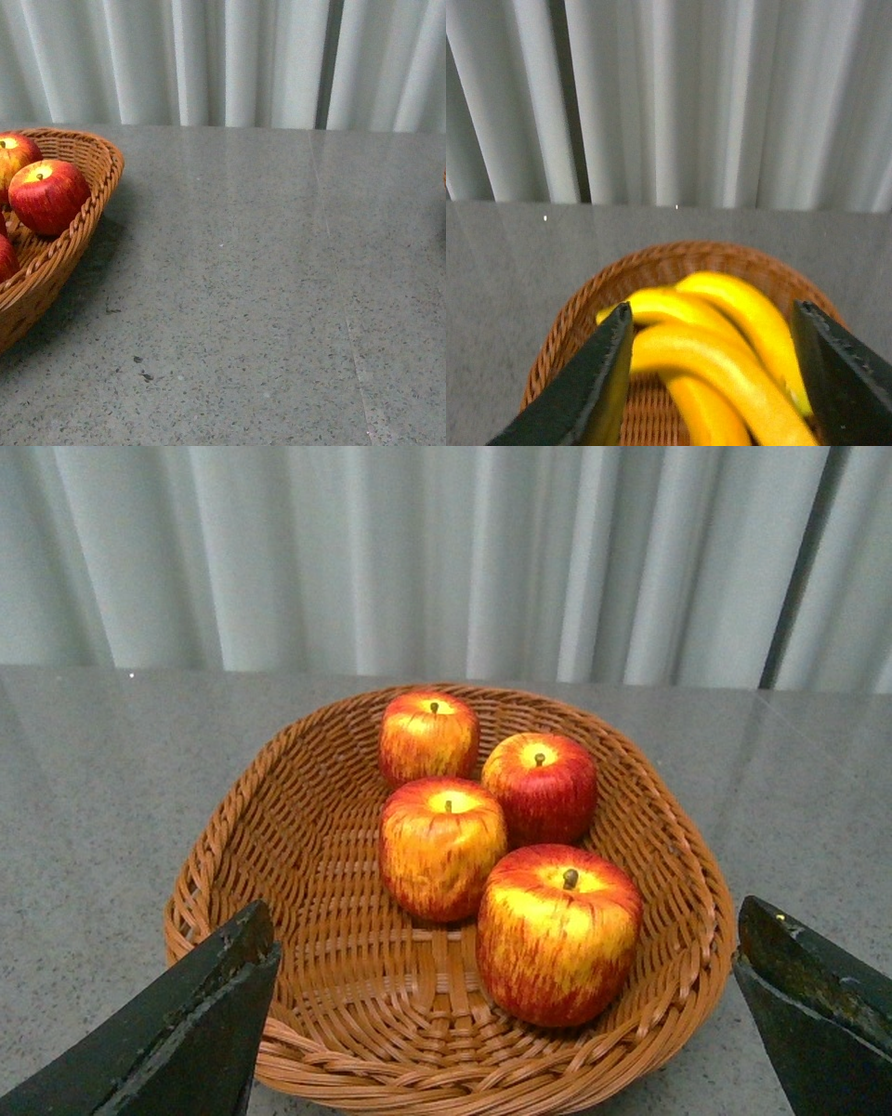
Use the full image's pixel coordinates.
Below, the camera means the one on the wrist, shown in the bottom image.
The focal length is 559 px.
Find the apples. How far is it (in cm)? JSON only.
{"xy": [557, 928], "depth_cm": 20.3}
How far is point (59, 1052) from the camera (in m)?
0.238
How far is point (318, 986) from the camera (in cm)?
25.2
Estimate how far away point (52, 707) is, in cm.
57.0
